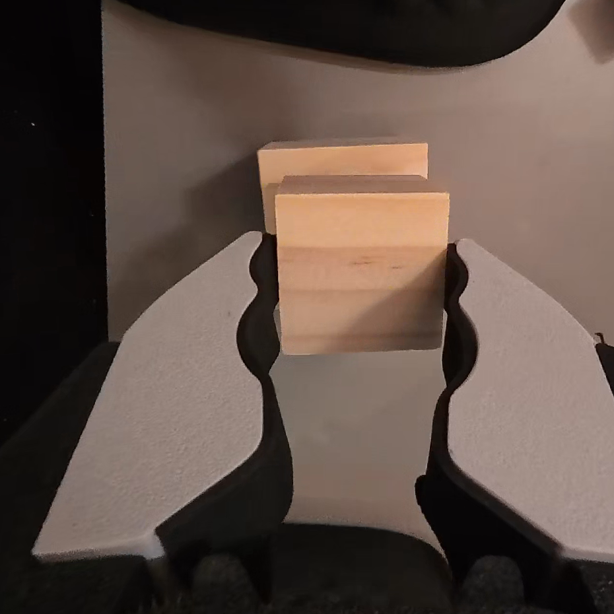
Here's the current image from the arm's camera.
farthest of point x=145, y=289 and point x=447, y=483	Point x=145, y=289
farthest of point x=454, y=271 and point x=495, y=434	Point x=454, y=271
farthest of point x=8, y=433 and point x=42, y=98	Point x=8, y=433
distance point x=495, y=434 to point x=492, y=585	2.2 centimeters
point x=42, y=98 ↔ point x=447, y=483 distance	20.1 centimeters
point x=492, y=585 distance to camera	5.7 centimeters
